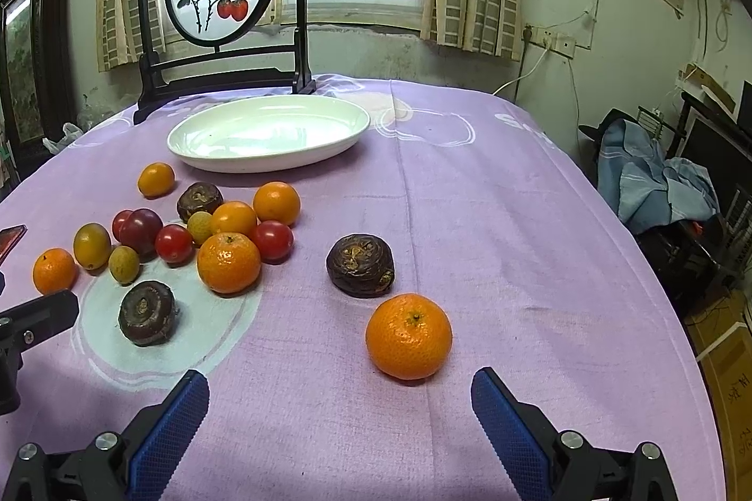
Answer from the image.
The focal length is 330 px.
Input: For a 0.02 metres opening, is the tangerine @ (409, 331) narrow enough?
1: No
2: Yes
Output: 1
Input: What's the distance from my viewpoint to the tangerine @ (409, 331)?
1: 0.035 metres
2: 0.074 metres
3: 0.017 metres
4: 0.153 metres
Output: 4
Input: Estimate how far from the lens the white plate @ (267, 132) is.
1: 0.876 metres
2: 0.408 metres
Output: 2
Input: Please estimate how far the purple cloth @ (327, 482) lies from the tangerine @ (409, 331).
1: 0.176 metres
2: 0.056 metres
3: 0.082 metres
4: 0.120 metres
Output: 3
